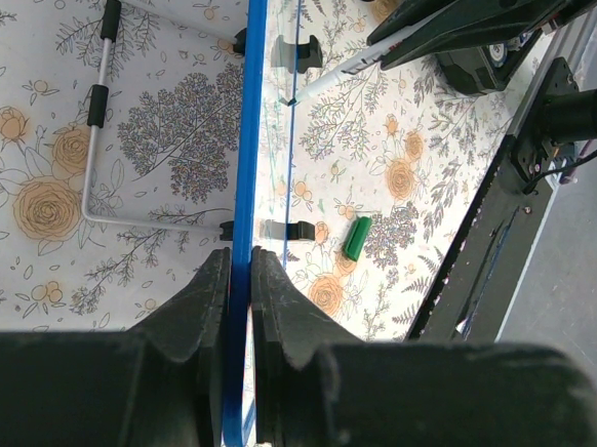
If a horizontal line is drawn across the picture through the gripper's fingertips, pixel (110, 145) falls above it.
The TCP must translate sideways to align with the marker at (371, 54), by 7.2 centimeters right.
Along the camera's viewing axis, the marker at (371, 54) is 25.8 centimeters out.
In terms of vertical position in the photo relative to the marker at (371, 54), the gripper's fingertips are further down.
